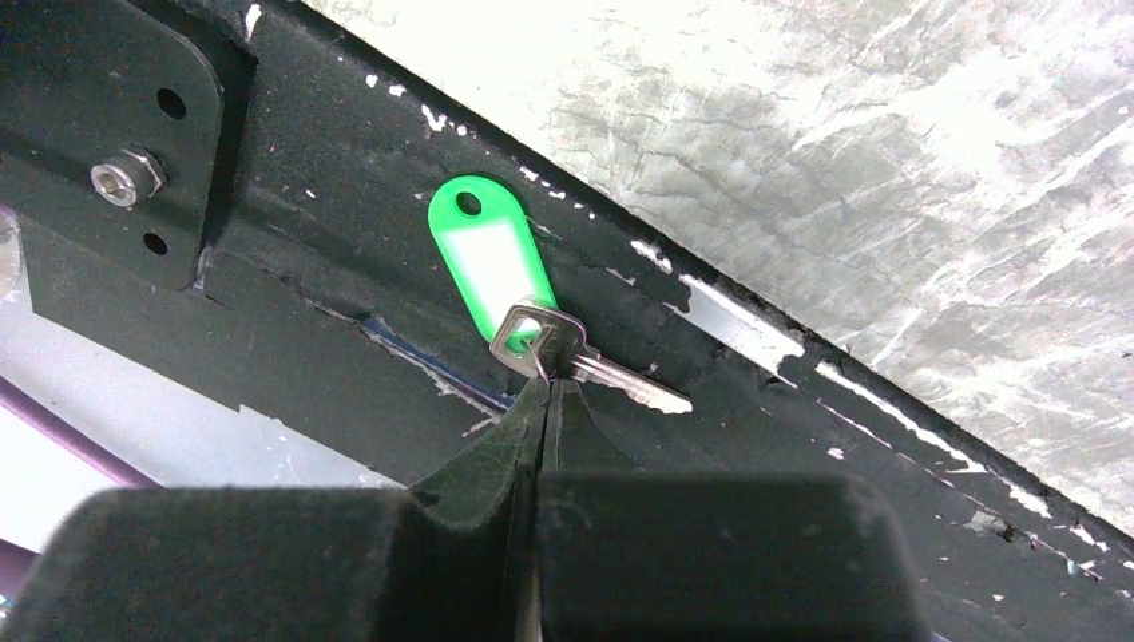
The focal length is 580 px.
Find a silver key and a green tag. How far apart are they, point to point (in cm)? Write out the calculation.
Silver key: pixel (560, 355), depth ≈ 14.1 cm
Green tag: pixel (478, 221), depth ≈ 12.6 cm
Gap across the image ≈ 3.5 cm
Depth gap = 14.1 − 12.6 = 1.5 cm
Total distance = √(gap across the image² + depth gap²) = √(3.5² + 1.5²) = 3.8 cm
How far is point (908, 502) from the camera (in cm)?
15.6
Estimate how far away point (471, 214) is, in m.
0.128
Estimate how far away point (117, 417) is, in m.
0.199
